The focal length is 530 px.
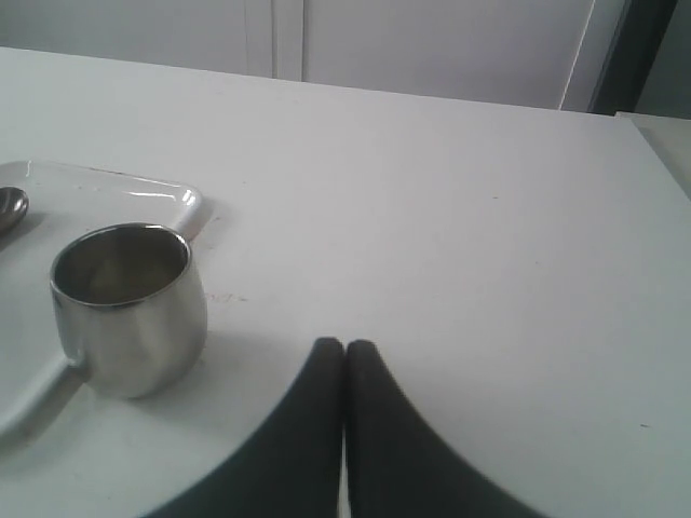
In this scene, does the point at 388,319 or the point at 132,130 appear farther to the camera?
the point at 132,130

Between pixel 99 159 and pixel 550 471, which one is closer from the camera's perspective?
pixel 550 471

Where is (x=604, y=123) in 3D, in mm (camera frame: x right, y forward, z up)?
(315, 652, 133)

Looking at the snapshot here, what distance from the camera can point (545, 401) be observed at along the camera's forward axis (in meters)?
0.311

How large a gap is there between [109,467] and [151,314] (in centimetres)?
7.5

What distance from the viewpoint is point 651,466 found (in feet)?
0.928

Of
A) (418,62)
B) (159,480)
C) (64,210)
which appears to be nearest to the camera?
(159,480)

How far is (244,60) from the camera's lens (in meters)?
0.937

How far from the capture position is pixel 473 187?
511mm

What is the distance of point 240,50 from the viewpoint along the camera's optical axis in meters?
0.928

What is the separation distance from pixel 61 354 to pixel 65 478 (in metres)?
0.083

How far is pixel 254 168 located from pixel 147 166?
0.101 m

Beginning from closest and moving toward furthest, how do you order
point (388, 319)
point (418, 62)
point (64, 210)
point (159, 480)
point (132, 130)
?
point (159, 480)
point (388, 319)
point (64, 210)
point (132, 130)
point (418, 62)

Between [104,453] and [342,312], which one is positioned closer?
[104,453]

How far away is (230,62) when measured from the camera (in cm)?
94.3

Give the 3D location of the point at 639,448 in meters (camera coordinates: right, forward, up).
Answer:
(0.160, 0.292, -0.117)

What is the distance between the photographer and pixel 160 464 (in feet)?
0.872

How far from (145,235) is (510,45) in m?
0.729

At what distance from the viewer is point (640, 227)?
0.468m

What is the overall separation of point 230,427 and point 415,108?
0.484m

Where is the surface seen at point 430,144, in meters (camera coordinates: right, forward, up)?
(0.094, 0.584, 0.097)

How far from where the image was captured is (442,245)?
0.430 m

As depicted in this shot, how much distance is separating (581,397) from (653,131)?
0.485 metres
